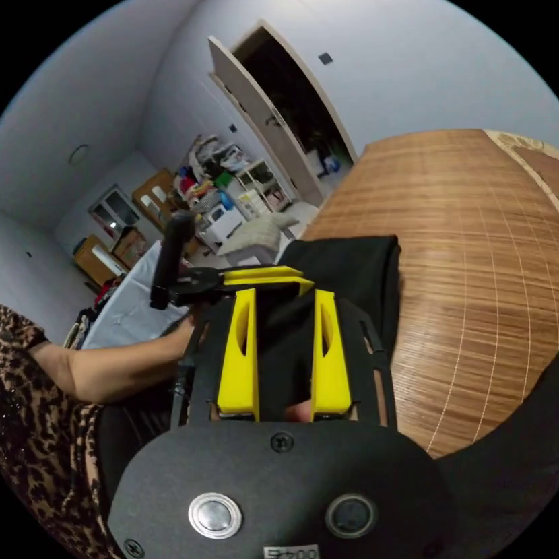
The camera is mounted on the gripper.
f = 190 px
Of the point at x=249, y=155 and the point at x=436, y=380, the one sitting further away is the point at x=249, y=155.
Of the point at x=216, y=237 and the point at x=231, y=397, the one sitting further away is the point at x=216, y=237.
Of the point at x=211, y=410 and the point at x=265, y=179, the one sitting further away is the point at x=265, y=179.
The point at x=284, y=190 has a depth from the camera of 3.01 meters.
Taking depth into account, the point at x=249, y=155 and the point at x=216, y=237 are 1.48 meters apart.
